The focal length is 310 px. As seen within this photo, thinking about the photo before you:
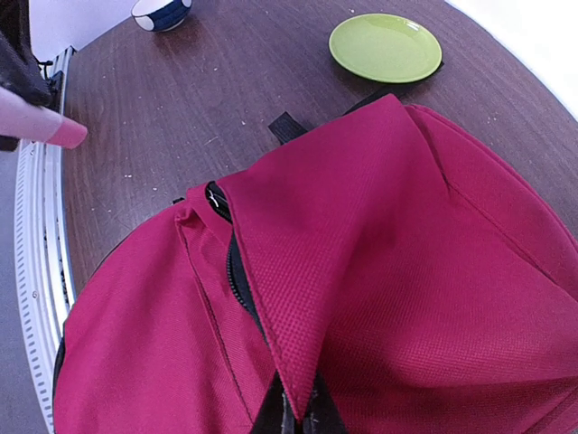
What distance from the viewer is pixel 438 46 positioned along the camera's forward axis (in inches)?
13.20

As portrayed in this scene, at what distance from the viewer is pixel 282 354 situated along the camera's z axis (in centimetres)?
7.1

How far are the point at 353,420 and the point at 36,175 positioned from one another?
0.565 metres

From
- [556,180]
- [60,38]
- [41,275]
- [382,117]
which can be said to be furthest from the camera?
[60,38]

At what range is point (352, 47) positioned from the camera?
36.6cm

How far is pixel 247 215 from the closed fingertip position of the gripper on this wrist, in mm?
58

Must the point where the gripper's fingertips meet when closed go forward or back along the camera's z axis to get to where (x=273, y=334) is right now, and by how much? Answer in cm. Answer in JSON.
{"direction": "back", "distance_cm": 1.9}

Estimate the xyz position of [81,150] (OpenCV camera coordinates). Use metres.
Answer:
(-0.329, -0.100, 0.391)

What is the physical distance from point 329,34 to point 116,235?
0.395 meters

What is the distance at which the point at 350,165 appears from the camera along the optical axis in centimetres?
14.2

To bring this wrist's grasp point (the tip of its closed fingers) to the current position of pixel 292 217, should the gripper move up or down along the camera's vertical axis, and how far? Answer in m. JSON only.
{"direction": "up", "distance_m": 0.054}

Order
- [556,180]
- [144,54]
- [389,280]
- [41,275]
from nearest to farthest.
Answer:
[389,280]
[556,180]
[41,275]
[144,54]

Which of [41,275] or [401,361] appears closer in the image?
[401,361]

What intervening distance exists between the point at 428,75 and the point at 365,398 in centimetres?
34.7

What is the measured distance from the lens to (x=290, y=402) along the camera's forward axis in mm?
67

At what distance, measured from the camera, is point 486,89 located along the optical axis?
12.72 inches

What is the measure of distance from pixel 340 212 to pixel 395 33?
382mm

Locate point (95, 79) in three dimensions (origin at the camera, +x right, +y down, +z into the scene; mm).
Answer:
(-377, -258, 458)

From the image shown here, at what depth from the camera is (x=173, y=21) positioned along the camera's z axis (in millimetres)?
438

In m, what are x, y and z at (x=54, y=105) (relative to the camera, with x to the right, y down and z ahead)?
(-0.471, -0.216, 0.449)

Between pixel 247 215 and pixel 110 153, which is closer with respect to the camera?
pixel 247 215

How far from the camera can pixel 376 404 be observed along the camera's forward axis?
0.411 ft

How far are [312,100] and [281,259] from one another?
0.987ft

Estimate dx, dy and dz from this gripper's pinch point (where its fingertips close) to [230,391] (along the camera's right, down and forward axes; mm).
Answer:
(-37, 43, 57)

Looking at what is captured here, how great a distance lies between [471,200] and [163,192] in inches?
12.33

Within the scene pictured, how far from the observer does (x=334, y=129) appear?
6.74 inches

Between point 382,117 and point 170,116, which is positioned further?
point 170,116
